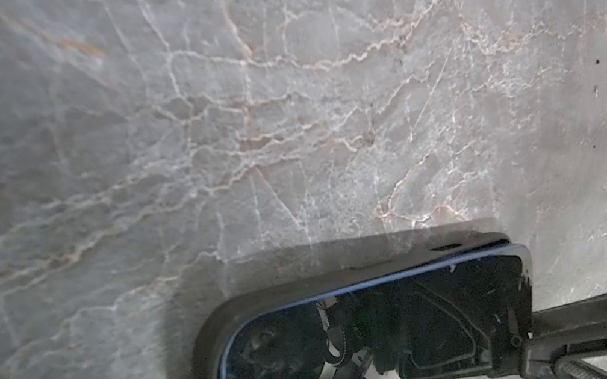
From where the picture was taken, the point at x=60, y=358 is about 0.08 meters away.
From where the picture was taken, the point at x=204, y=134 is about 0.10 meters away.
From where the picture was taken, the point at x=164, y=219 is about 0.09 meters away.
